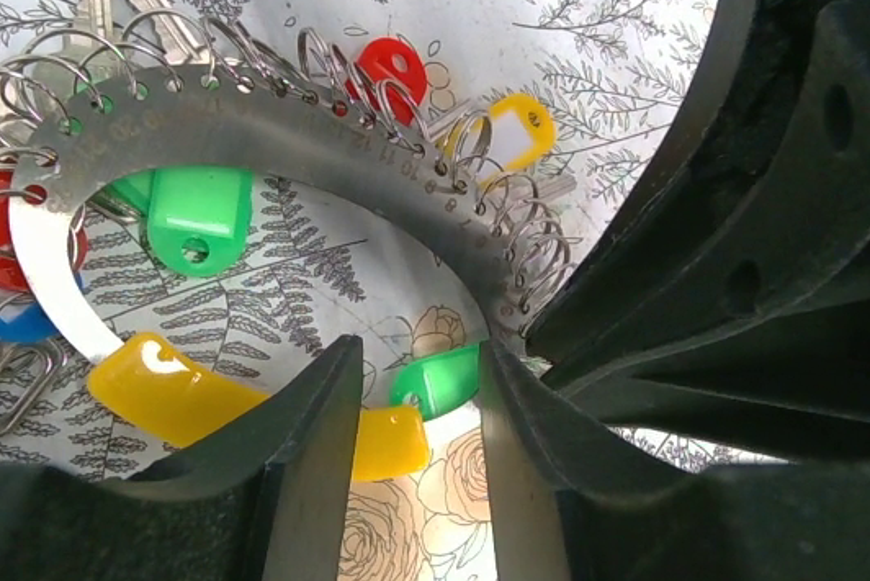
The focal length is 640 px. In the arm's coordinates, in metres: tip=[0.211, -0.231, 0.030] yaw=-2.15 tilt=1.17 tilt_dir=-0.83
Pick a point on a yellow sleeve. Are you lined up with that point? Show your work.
Yellow sleeve: at (175, 385)
Where the gripper would land if lowered straight down: (375, 358)
Gap right in the image: about -0.050 m
Gap up in the image: about -0.009 m
Image right, in the arm's axes = (cos(yaw), sin(yaw)) = (cos(-2.15), sin(-2.15)) = (-0.547, -0.837)
Image up, in the arm's axes = (-sin(yaw), cos(yaw)) = (0.837, -0.547)
Move = gap right * image right + gap up * image up = -0.050 * (-0.547, -0.837) + (-0.009) * (0.837, -0.547) = (0.020, 0.047) m
Target = tip + move = (0.211, -0.231) + (0.020, 0.047) = (0.231, -0.184) m
Length of the move = sqrt(0.020^2 + 0.047^2) = 0.051 m
Lined up (within 0.02 m)? 0.051 >= 0.02, so no
